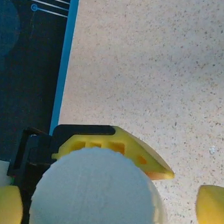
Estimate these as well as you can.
### Quick one: fingertip distance to the cap at pixel (94, 202)? (Unit: cm)
~1.6 centimeters

